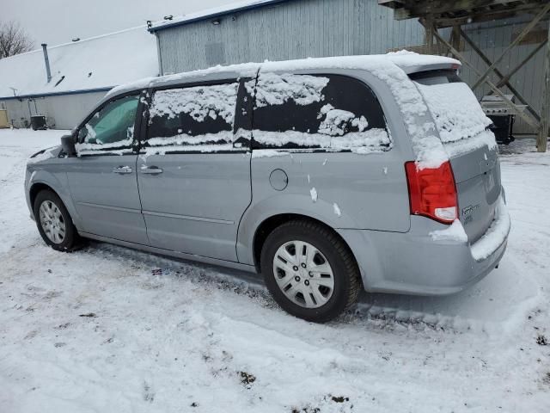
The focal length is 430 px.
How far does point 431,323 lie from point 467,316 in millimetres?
272

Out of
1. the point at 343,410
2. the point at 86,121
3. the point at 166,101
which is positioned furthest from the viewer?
the point at 86,121

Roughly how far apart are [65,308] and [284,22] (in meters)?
14.5

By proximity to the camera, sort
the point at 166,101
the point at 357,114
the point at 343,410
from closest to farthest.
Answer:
1. the point at 343,410
2. the point at 357,114
3. the point at 166,101

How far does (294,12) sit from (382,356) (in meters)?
14.9

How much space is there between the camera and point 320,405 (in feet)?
7.54

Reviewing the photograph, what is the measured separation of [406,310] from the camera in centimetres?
323

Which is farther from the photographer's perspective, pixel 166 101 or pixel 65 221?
pixel 65 221

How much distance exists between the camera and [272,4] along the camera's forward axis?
15766 millimetres

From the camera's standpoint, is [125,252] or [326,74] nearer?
[326,74]

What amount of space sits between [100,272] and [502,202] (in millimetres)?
3650

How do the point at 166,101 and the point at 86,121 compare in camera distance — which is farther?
the point at 86,121

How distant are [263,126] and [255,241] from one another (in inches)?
33.3

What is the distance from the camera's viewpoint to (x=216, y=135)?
10.9 feet

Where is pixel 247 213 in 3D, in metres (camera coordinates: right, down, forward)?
(-0.20, 0.05, 3.17)

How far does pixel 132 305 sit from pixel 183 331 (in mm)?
676

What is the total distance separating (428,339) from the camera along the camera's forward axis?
113 inches

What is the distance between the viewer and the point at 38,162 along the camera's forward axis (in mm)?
4805

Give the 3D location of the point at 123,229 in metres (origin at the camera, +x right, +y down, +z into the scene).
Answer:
(-1.44, 0.22, 4.12)

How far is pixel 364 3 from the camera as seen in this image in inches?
543

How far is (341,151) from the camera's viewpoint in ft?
9.01

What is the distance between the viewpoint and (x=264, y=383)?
249 centimetres

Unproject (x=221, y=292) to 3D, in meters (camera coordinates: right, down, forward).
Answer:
(-0.45, 0.72, 3.63)
